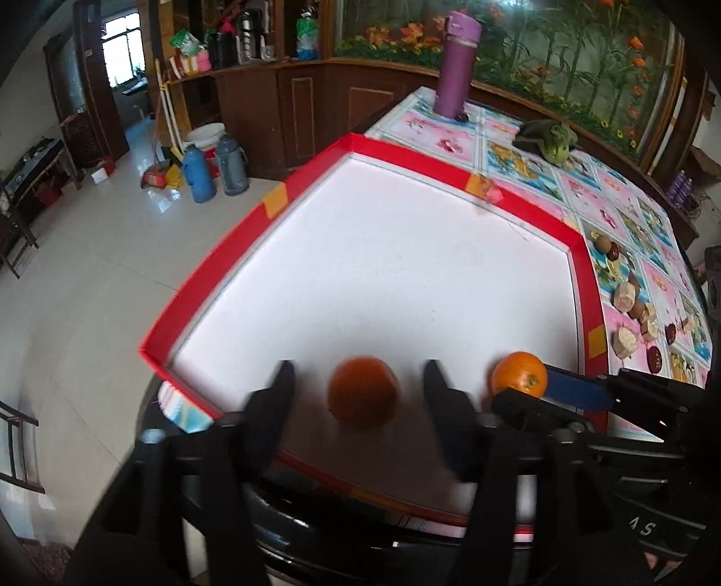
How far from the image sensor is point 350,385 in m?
0.122

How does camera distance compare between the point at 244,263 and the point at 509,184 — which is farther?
the point at 509,184

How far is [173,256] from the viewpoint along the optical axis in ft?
3.808

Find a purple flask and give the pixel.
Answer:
(456,62)

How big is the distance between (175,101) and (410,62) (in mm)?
1462

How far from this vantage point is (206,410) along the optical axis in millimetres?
98

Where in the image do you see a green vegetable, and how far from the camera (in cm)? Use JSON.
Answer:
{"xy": [552, 137], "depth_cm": 32.0}

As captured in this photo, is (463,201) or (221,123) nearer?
(463,201)

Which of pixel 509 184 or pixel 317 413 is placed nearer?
pixel 317 413

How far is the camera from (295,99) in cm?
110.3

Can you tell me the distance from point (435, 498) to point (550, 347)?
0.129m

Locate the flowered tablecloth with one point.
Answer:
(585, 180)

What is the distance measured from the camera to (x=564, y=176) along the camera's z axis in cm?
34.6

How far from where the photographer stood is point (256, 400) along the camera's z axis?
0.086 metres

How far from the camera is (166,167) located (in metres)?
1.503

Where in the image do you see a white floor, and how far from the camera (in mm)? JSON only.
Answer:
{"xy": [405, 253], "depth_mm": 191}

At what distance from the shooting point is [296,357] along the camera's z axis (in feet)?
0.470

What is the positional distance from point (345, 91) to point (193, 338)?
55.40 inches

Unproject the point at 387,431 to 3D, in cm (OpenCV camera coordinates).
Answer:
(1.5, 6.6, 12.6)

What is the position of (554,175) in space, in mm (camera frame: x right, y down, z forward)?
(321, -201, 337)

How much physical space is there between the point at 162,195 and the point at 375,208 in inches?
76.13
